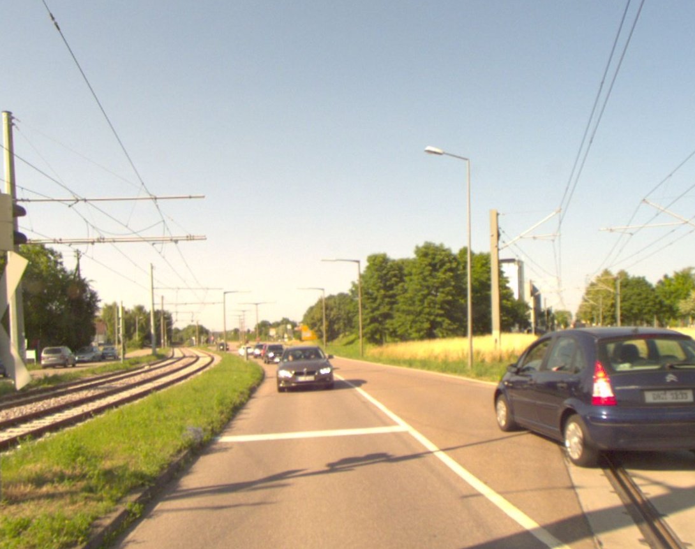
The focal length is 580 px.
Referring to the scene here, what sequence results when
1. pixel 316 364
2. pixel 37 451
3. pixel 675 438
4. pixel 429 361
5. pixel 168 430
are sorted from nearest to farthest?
1. pixel 675 438
2. pixel 37 451
3. pixel 168 430
4. pixel 316 364
5. pixel 429 361

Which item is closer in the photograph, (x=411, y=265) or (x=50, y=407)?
(x=50, y=407)

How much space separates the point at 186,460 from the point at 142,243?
17367mm

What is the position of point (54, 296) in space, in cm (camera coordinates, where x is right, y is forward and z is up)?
(-2823, 5470, -220)

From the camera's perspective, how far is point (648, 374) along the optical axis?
5.15 meters

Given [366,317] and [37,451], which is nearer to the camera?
[37,451]

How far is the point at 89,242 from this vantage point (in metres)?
23.2

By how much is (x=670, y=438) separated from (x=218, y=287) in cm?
6106

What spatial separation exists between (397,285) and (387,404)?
5222 centimetres

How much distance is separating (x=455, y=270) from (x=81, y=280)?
129 feet

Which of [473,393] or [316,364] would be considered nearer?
[473,393]

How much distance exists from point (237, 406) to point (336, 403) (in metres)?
2.78

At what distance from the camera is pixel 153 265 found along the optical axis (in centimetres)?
6186

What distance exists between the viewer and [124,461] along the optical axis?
724cm

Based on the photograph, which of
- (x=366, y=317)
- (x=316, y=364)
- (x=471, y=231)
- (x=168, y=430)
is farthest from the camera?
(x=366, y=317)

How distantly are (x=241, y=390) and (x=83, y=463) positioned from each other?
32.2 feet

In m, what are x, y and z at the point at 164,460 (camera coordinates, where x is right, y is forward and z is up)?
(-2.45, 7.39, -2.47)

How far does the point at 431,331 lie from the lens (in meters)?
58.2

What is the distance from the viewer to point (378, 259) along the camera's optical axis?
6487 cm

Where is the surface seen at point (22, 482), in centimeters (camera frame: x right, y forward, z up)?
(-368, 617, -234)

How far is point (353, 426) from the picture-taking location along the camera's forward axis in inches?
432

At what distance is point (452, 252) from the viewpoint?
5937cm

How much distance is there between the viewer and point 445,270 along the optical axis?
57932 mm
